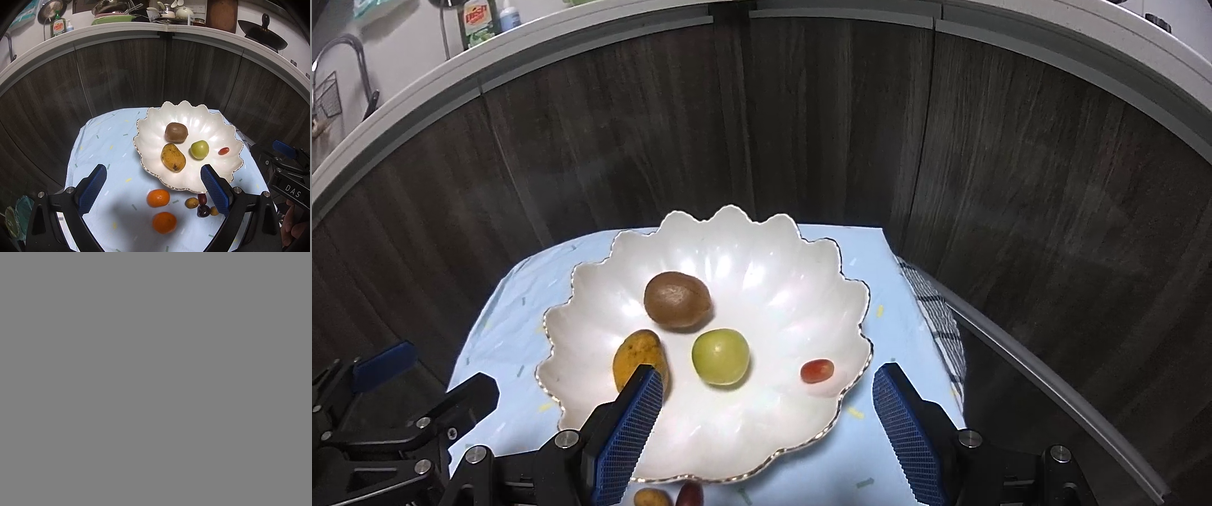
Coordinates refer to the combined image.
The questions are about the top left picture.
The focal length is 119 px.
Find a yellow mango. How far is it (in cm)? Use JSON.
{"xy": [173, 157], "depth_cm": 25.8}
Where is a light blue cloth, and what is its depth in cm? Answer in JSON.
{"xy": [108, 139], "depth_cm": 33.6}
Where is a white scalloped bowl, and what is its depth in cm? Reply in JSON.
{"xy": [217, 124], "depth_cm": 33.2}
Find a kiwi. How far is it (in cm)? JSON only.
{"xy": [176, 132], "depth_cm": 29.9}
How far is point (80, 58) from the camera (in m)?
0.298
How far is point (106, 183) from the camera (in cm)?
24.4
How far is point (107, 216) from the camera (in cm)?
19.0
